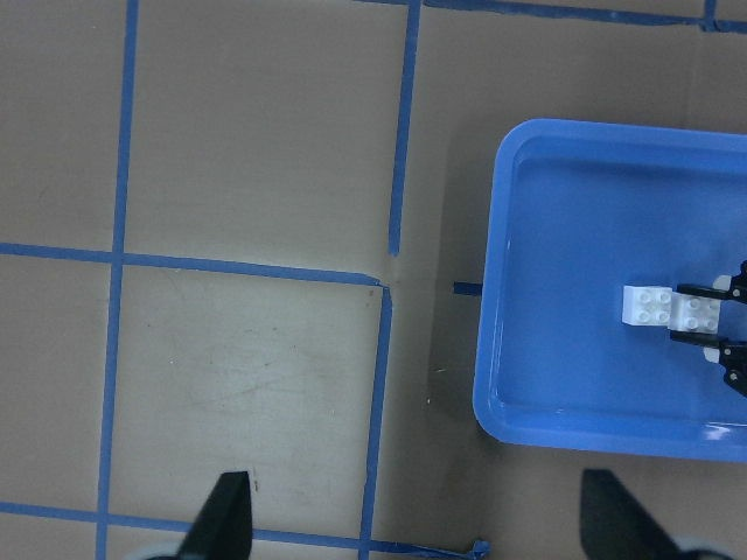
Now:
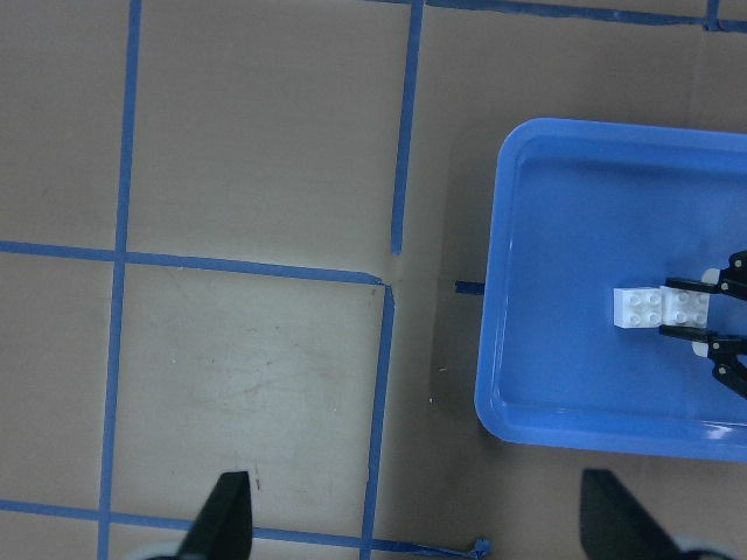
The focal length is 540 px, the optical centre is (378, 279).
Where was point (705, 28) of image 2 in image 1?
[702, 29]
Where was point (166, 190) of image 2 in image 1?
[163, 191]
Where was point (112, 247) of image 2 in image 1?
[110, 249]
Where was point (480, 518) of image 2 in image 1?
[478, 519]
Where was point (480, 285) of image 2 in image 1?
[478, 286]
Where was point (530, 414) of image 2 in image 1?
[528, 415]
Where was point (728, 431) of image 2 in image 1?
[727, 431]
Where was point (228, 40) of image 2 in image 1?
[225, 41]
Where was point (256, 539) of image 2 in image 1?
[254, 540]
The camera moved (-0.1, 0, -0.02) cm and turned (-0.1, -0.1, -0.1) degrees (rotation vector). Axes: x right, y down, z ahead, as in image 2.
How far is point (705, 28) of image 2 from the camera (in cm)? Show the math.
Same point in image 1: (702, 29)
Lens distortion: small
Without the rotation = (702, 29) rotated by (0.1, 0.1, 0.1) degrees = (704, 28)
Shift in x = 704 − 705 = -1 px, too small to triangulate
Depth ≈ 45.3 cm
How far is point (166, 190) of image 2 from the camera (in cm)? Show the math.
Same point in image 1: (163, 191)
Lens distortion: small
Without the rotation = (163, 191) rotated by (0.1, 0.1, 0.1) degrees = (164, 190)
Shift in x = 164 − 166 = -2 px, too small to triangulate
Depth ≈ 47.4 cm
